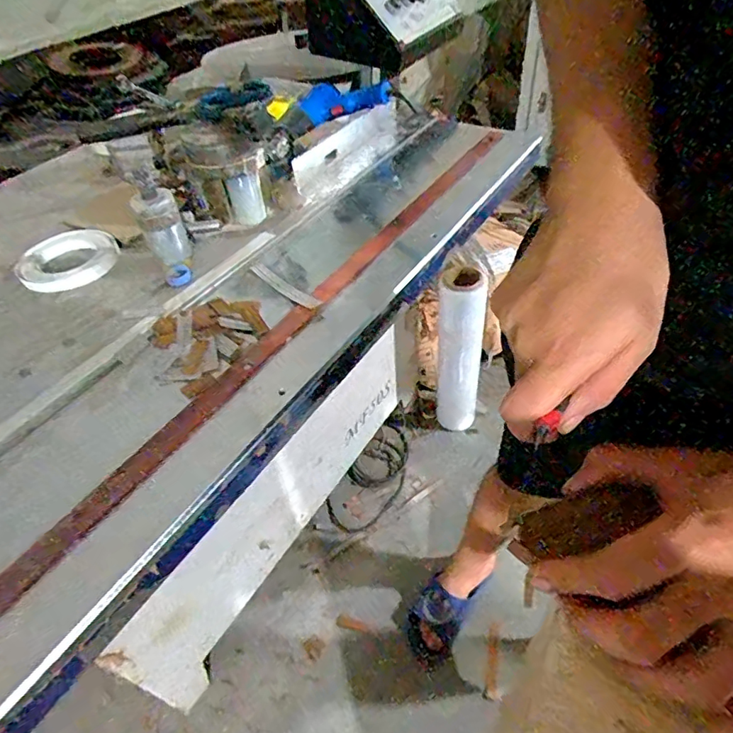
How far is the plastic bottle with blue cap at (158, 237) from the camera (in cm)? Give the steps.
Endpoints: (141, 193), (183, 286)
Actual size ≈ 13.7 cm
Size in pixels = √((183 - 141)² + (286 - 193)²) = 102 px
Focal length ≈ 510 px
Depth = focal length · actual size / size in pixels = 510 · 13.7 / 102 = 68.5 cm
